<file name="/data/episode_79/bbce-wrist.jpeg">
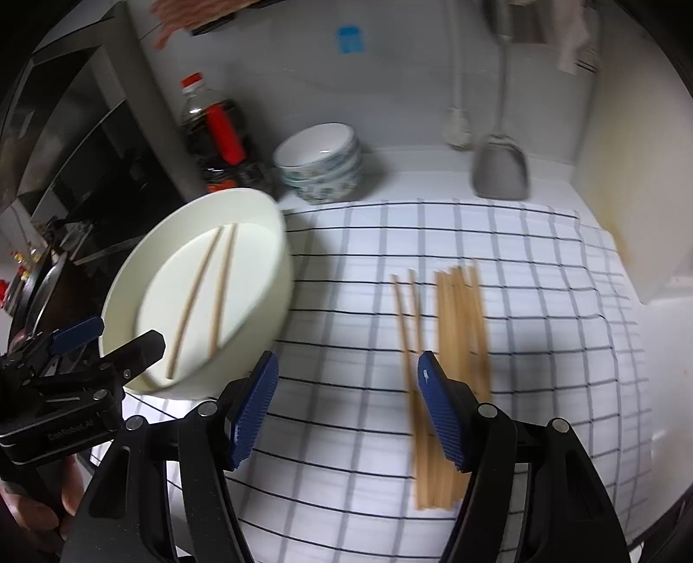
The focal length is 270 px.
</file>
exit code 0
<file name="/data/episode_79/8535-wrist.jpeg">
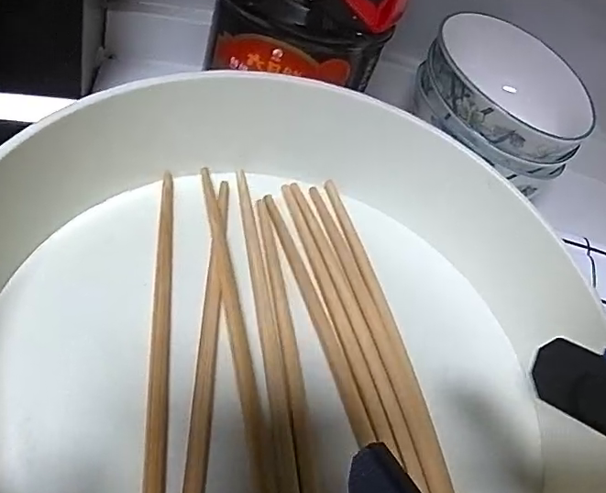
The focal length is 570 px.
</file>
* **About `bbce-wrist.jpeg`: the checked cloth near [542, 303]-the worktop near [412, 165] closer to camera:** the checked cloth
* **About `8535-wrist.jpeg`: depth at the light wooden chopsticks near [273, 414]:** 21.5 cm
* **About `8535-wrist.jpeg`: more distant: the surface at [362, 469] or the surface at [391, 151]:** the surface at [391, 151]
